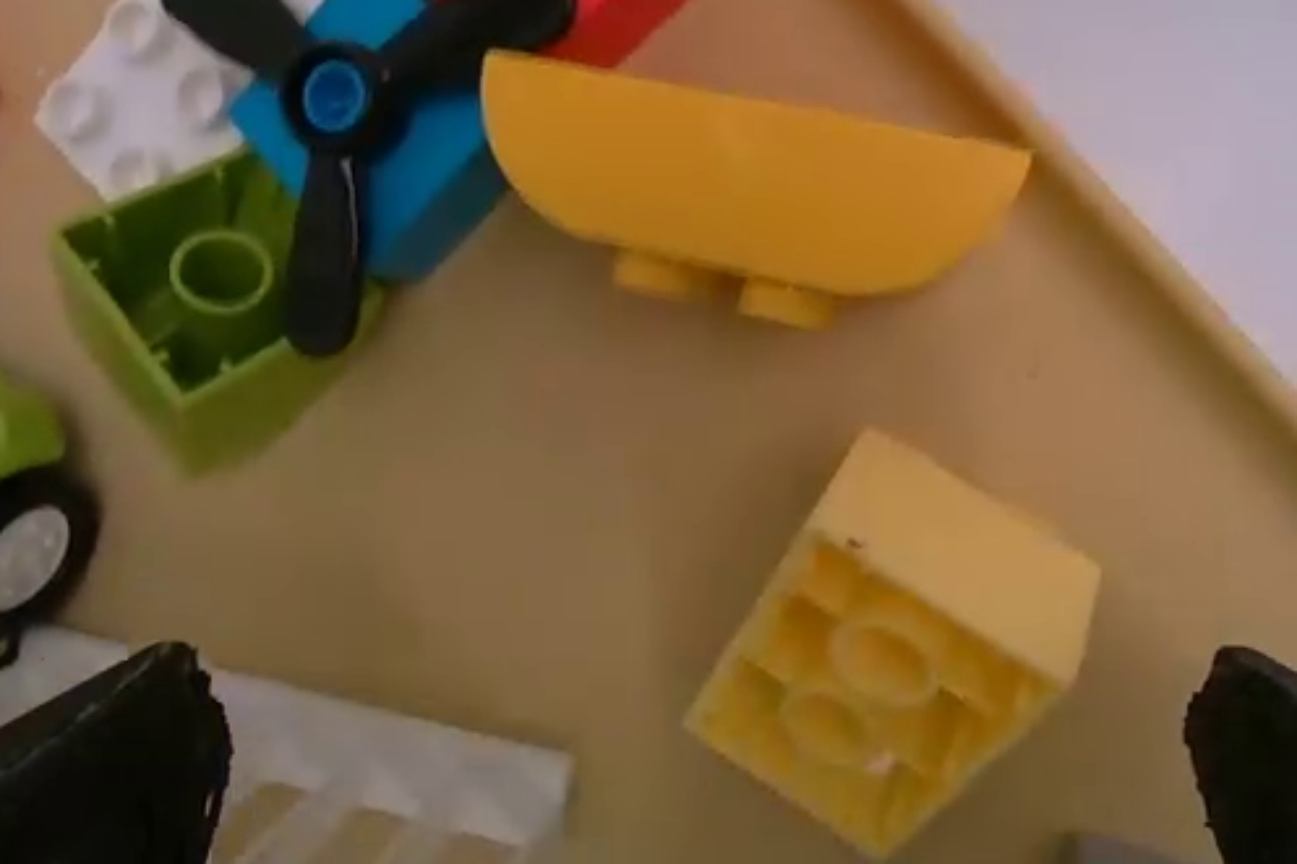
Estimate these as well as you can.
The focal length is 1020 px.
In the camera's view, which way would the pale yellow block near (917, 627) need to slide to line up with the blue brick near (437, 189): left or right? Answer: Left
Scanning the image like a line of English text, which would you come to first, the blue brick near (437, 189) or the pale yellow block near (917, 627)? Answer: The blue brick
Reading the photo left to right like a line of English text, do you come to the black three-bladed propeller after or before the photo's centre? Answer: Before
